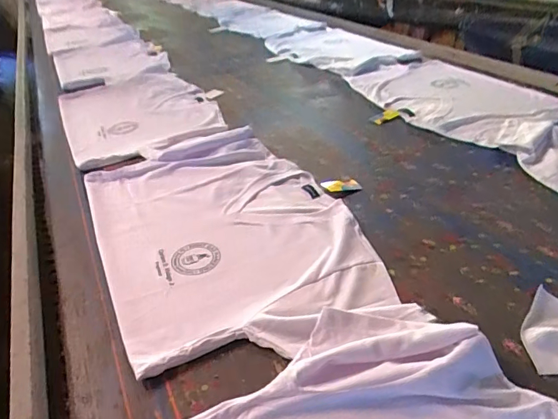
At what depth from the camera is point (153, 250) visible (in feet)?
2.299

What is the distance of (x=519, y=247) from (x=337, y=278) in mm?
280

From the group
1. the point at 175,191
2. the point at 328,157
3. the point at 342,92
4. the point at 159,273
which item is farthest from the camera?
the point at 342,92

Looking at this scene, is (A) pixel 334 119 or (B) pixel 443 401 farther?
(A) pixel 334 119

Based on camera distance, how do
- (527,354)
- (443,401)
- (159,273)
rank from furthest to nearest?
(159,273) > (527,354) > (443,401)

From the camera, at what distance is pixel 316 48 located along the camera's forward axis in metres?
1.450

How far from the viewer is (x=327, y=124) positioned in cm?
103.6

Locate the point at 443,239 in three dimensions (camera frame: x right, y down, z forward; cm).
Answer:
(25.2, 4.6, 69.4)

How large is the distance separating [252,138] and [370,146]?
24.7 centimetres

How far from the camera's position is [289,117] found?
114.1 centimetres

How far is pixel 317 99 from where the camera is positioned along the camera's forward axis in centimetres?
113.5

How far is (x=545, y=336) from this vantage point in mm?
523

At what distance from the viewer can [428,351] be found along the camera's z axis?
19.23 inches

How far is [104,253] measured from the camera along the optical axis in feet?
2.326

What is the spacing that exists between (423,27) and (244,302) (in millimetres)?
2183

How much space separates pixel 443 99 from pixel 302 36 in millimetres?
663

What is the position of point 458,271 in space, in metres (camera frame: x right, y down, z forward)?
(0.250, 0.086, 0.634)

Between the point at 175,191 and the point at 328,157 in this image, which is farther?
the point at 328,157

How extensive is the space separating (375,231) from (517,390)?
1.018ft

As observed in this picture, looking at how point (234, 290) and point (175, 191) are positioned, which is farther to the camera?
point (175, 191)

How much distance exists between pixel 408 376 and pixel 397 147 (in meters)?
0.560

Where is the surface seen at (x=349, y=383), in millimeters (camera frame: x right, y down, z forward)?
(75, 184, 476)

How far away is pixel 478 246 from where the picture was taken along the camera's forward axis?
0.677m
